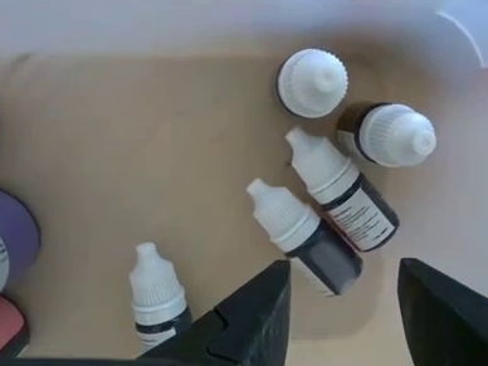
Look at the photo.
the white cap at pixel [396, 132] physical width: 2.3 cm.
